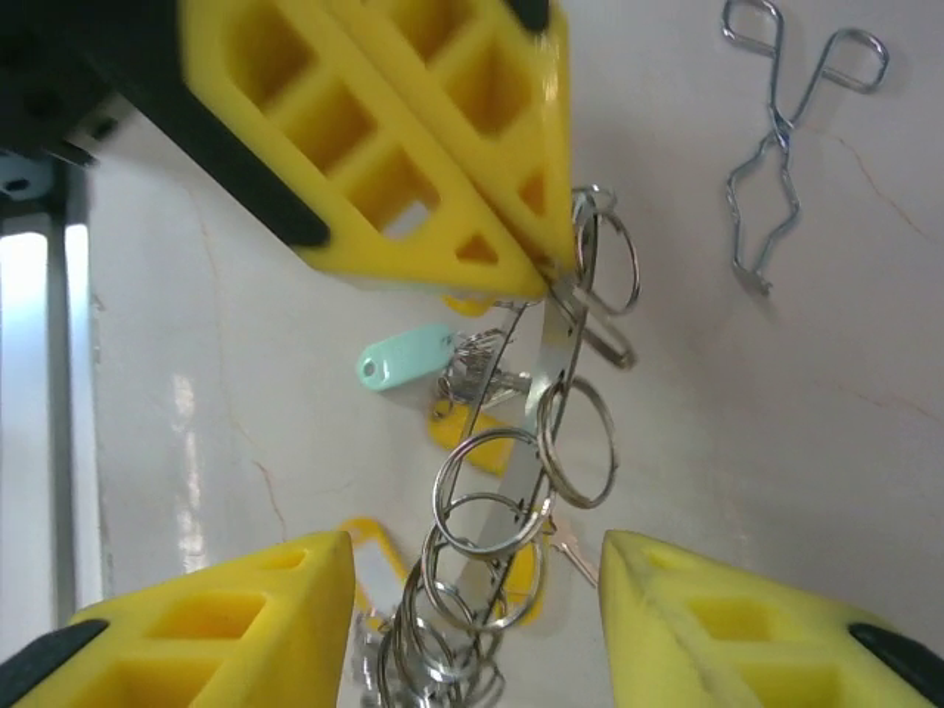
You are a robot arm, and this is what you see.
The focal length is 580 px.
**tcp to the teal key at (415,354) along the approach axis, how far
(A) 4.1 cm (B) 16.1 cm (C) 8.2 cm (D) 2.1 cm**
(B)

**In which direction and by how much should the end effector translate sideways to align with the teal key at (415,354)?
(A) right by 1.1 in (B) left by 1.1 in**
(B)

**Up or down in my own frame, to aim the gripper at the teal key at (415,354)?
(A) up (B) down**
(B)

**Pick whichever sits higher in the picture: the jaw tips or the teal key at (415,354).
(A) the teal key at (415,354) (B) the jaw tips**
(A)

